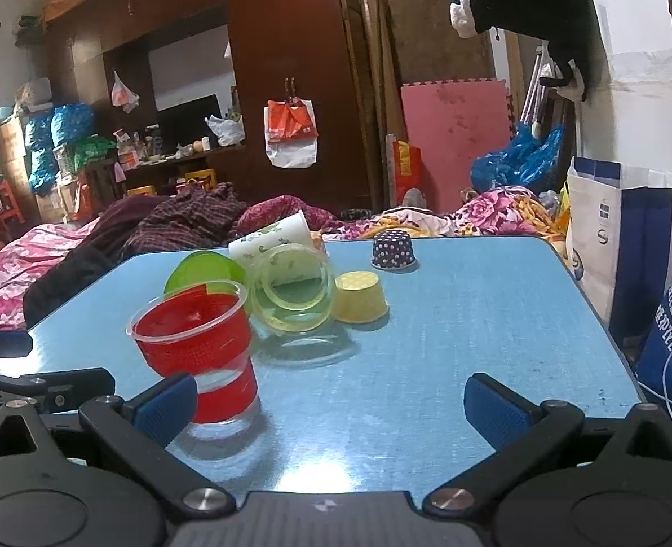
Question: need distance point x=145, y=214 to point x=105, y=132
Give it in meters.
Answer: The distance is about 2.283m.

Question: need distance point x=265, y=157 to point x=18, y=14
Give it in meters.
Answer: The distance is about 3.420m.

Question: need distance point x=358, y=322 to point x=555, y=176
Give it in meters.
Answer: The distance is about 1.386m.

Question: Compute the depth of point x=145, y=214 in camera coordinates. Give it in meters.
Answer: I'd estimate 1.419m.

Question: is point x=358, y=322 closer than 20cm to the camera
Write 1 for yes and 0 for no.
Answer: 0

